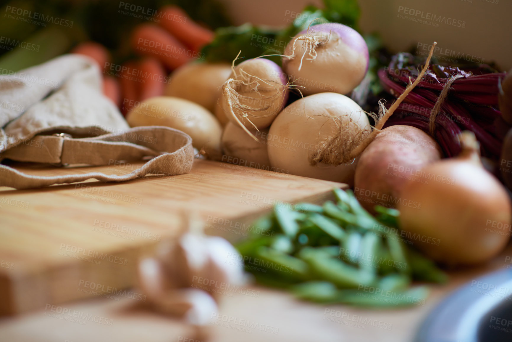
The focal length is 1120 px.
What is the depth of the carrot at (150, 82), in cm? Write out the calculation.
Endpoints: (151, 57), (151, 97)
True span ≈ 3.9 cm
Span in the image = 97 - 57 = 40 px
Depth = focal length × true span / span in the image = 1120 × 3.9 / 40 = 109.2 cm
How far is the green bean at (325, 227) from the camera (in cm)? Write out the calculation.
Endpoints: (311, 214), (344, 237)
True span ≈ 2.5 cm
Span in the image = √((344 - 311)² + (237 - 214)²) = 40 px
Depth = focal length × true span / span in the image = 1120 × 2.5 / 40 = 70.0 cm
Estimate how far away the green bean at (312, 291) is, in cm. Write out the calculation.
Endpoints: (293, 291), (338, 291)
True span ≈ 2.7 cm
Span in the image = 338 - 293 = 45 px
Depth = focal length × true span / span in the image = 1120 × 2.7 / 45 = 67.2 cm
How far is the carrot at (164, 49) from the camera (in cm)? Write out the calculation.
Endpoints: (133, 31), (188, 61)
True span ≈ 6.5 cm
Span in the image = √((188 - 133)² + (61 - 31)²) = 63 px
Depth = focal length × true span / span in the image = 1120 × 6.5 / 63 = 115.6 cm
